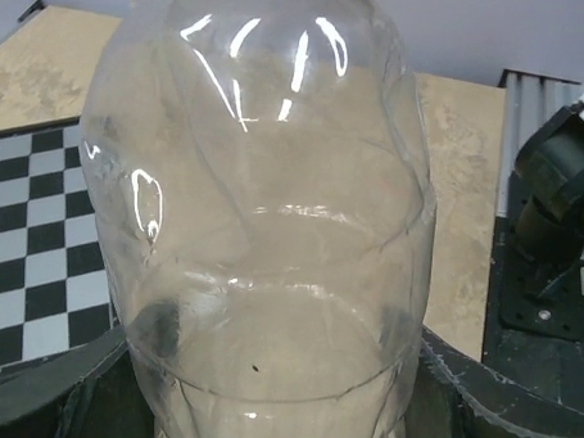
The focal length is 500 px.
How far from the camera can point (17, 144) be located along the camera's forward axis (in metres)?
0.562

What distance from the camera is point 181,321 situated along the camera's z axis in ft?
0.246

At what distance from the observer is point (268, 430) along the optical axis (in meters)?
0.070

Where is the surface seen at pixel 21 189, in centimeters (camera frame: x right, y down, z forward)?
(-27.7, -3.0, 51.8)

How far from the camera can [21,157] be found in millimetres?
550

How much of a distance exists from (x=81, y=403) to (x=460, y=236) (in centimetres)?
46.5

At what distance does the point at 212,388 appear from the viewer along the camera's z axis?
0.233 feet

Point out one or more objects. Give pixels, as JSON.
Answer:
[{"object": "large clear bottle", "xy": [262, 244]}]

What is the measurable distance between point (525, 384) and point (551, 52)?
0.447 meters

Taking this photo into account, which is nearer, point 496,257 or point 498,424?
point 498,424

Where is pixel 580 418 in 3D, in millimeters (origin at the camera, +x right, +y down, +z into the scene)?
(42, 29, 71)

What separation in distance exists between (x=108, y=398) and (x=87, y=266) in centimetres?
39.1

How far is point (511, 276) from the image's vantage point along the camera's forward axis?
45.8cm

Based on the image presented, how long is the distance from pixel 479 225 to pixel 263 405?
0.483m

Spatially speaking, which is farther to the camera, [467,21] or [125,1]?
[125,1]

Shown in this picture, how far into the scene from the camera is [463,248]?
0.492m

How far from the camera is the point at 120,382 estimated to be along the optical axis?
4.02 inches

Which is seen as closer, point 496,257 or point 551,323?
point 551,323
